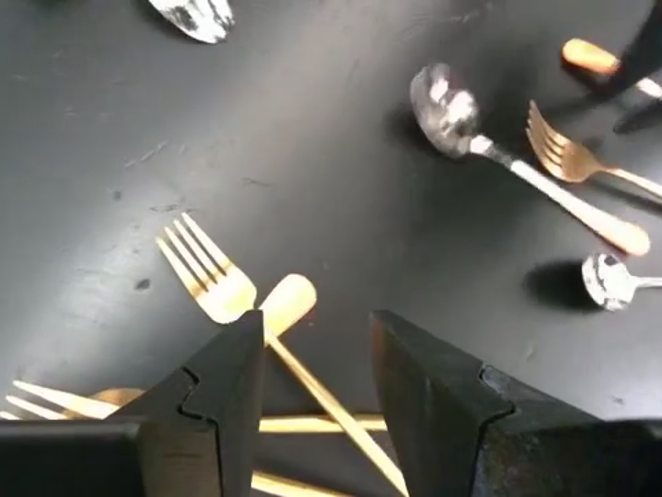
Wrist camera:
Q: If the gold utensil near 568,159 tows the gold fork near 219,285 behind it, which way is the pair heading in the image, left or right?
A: right
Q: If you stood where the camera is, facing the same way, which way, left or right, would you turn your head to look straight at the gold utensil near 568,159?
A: right
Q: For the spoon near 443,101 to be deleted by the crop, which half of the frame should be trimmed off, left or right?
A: right
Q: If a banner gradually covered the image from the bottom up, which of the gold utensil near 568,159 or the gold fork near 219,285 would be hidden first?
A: the gold fork
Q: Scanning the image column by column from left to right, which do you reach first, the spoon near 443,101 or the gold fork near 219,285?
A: the gold fork
